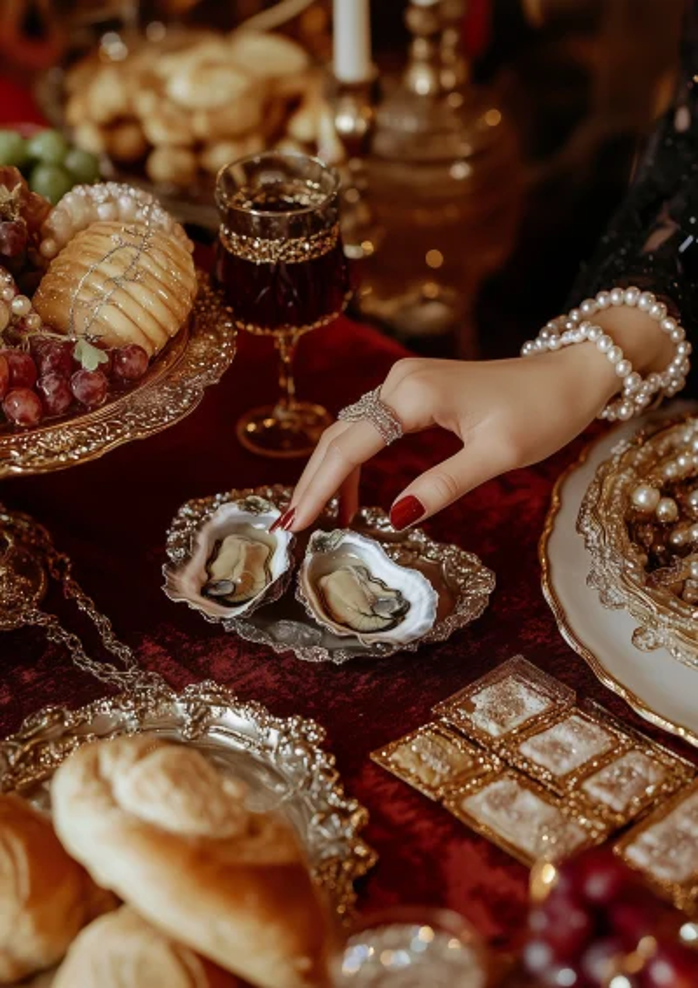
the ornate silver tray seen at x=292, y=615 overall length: 0.169 meters
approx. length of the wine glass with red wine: 0.177 meters
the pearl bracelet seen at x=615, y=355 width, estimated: 0.077 meters
